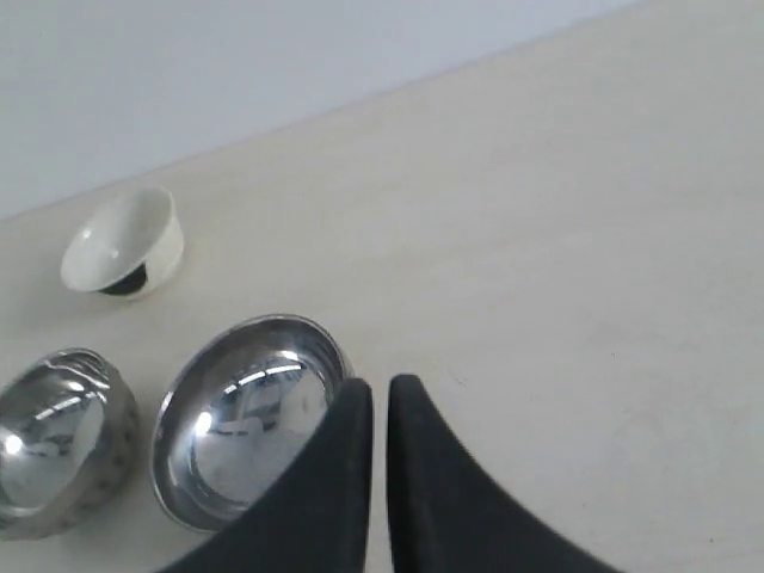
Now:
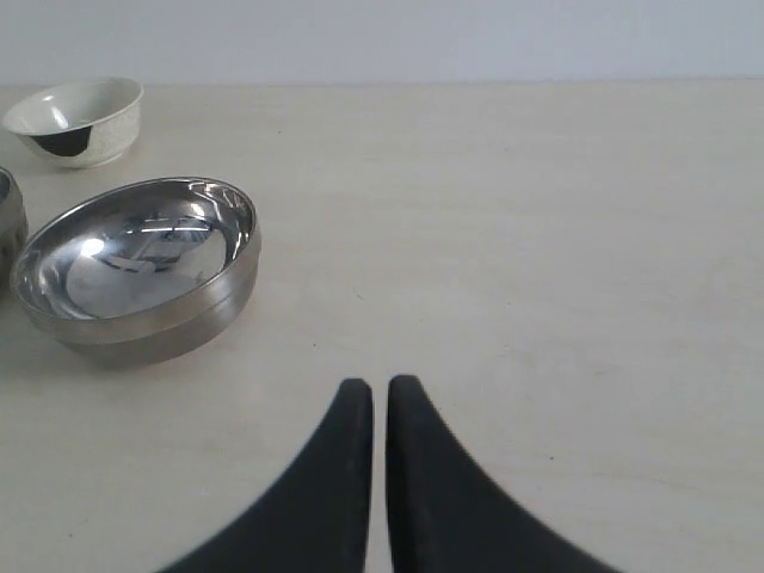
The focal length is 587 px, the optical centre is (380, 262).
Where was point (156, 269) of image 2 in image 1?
[264, 425]
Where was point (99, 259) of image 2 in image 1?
[212, 432]
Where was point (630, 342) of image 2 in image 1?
[754, 373]
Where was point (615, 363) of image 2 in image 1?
[745, 404]
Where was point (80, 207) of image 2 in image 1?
[177, 386]
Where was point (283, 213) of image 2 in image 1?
[351, 295]
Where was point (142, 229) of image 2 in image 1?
[238, 383]
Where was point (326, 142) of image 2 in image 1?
[362, 191]
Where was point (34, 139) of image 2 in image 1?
[96, 290]
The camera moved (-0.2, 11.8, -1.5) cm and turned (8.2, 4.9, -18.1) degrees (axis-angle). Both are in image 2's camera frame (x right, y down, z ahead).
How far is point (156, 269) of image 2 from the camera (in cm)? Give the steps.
Same point in image 1: (264, 425)
Lens distortion: small
Without the rotation = (264, 425) rotated by (-8.2, -4.9, 18.1) degrees = (142, 467)
Disparity in y = 467 - 269 = 198 px
Pixels from centre = 467 - 262 = 205 px
Depth = (focal length * move down - pixels from centre * move ahead) / disparity = (587 * 11.8 - 205 * (-1.5)) / 198 = (6926.6 - (-307.5)) / 198 = 7234.1 / 198 = 36.5 cm
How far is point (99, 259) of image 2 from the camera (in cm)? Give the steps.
Same point in image 1: (212, 432)
Lens distortion: small
Without the rotation = (212, 432) rotated by (-8.2, -4.9, 18.1) degrees = (85, 458)
Disparity in y = 458 - 259 = 199 px
Pixels from centre = 458 - 262 = 196 px
Depth = (focal length * move down - pixels from centre * move ahead) / disparity = (587 * 11.8 - 196 * (-1.5)) / 199 = (6926.6 - (-294)) / 199 = 7220.6 / 199 = 36.3 cm
